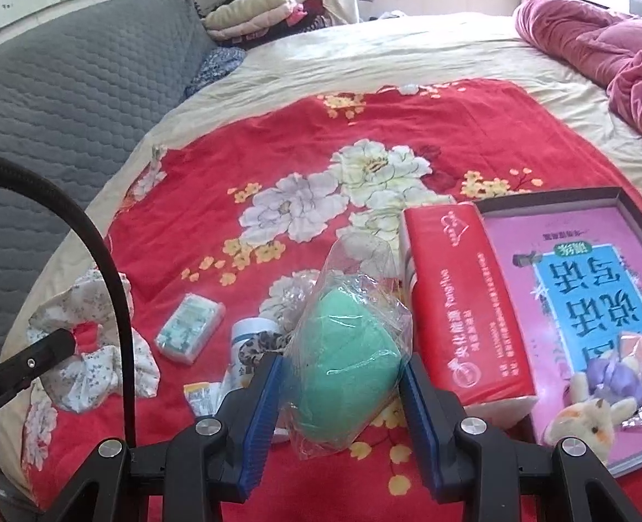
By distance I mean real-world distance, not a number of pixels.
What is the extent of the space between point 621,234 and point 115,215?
869mm

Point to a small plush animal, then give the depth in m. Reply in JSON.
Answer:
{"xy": [595, 412], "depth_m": 0.165}

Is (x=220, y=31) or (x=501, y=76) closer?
(x=501, y=76)

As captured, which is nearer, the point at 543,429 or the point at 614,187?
the point at 543,429

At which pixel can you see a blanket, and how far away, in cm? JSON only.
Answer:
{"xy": [252, 160], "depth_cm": 60.6}

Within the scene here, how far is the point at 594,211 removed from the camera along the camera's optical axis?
1.045ft

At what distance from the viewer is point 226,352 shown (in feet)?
1.095

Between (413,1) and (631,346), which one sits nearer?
(631,346)

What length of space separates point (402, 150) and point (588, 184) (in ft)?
0.950

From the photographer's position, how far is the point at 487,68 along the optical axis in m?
0.710

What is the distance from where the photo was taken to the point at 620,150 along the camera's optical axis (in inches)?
15.71

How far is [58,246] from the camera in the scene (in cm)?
64.9

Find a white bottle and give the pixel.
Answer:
[248,332]

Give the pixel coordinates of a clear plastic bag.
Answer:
(346,365)

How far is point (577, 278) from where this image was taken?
0.277 m

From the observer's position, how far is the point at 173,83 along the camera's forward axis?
119.9 centimetres

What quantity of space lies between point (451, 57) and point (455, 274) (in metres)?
0.887

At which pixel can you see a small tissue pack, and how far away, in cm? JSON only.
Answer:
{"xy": [189, 329], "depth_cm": 33.8}

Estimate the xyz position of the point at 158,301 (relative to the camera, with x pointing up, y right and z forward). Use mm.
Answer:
(-53, -221, 423)

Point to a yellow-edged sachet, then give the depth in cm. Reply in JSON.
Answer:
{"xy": [199, 396], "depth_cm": 28.4}

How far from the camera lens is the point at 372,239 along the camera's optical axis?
1.266ft

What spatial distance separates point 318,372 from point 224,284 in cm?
32.0

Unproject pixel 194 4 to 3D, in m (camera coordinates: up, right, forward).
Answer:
(1.441, -0.738, 1.418)
